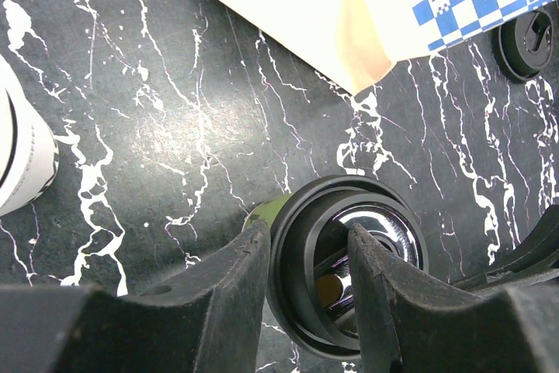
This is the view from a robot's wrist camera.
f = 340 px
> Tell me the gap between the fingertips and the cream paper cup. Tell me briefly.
Around 10.7 cm to the cream paper cup.
